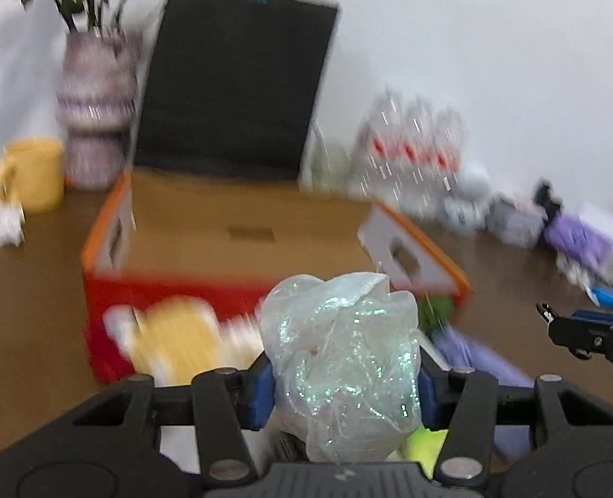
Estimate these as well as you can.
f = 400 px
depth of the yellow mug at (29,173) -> 42.4cm
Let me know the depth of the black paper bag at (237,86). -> 52.6cm
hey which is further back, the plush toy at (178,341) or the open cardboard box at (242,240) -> The open cardboard box
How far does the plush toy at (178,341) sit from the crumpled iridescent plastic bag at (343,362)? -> 13.3cm
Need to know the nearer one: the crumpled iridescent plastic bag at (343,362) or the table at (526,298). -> The crumpled iridescent plastic bag
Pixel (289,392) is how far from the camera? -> 11.6cm
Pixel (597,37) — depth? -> 63.8cm
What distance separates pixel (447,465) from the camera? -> 5.8cm
